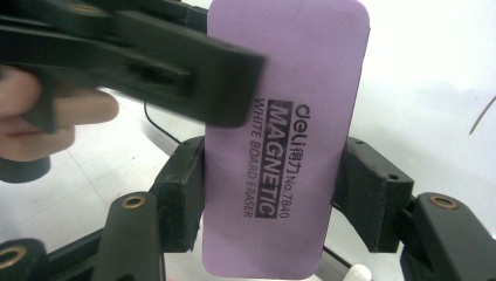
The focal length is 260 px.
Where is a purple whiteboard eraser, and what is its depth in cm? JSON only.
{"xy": [273, 158], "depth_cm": 8.1}
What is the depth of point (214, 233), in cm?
9.4
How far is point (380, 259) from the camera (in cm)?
15.2
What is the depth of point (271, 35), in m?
0.070
